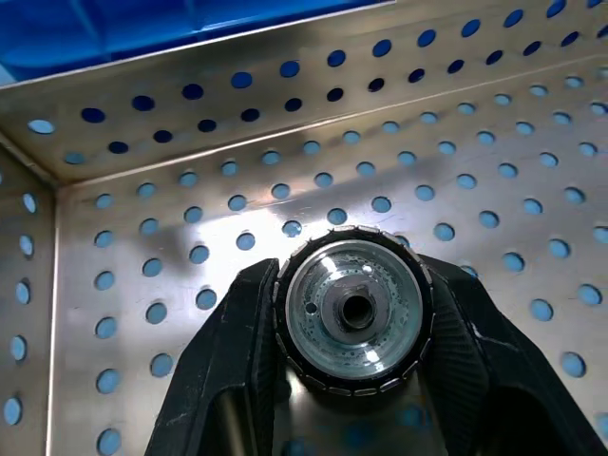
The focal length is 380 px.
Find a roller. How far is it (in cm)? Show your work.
Position in the image: (353, 309)
Edge pixels: (354, 227), (354, 395)
Apparent size = 395 - 227 = 168 px
True size ≈ 3.6 cm
Distance = focal length · true size / apparent size = 380 · 3.6 / 168 = 8.1 cm
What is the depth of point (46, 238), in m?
0.115
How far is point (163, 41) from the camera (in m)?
0.101
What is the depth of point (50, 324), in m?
0.105
